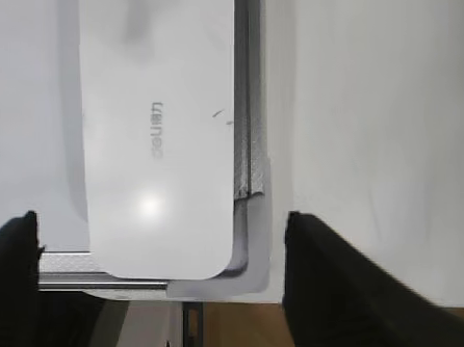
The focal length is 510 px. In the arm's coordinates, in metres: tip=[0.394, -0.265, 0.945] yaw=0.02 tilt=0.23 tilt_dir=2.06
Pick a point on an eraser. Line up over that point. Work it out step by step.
Eraser: pixel (156, 121)
Going straight down, the gripper lands at: (178, 155)
Error right in the picture: about -0.009 m
Error up in the picture: about 0.014 m
Picture right, in the arm's axes = (cos(yaw), sin(yaw)) = (cos(0.02), sin(0.02)) = (1.000, 0.020)
Picture up, in the arm's axes = (-sin(yaw), cos(yaw)) = (-0.020, 1.000)
Move = error right * picture right + error up * picture up = -0.009 * (1.000, 0.020) + 0.014 * (-0.020, 1.000) = (-0.009, 0.014) m
Target = tip + move = (0.394, -0.265) + (-0.009, 0.014) = (0.385, -0.251) m
Length of the move = sqrt((-0.009)^2 + 0.014^2) = 0.017 m
Lined up before the move (within 0.02 m)? 0.017 < 0.02, so yes
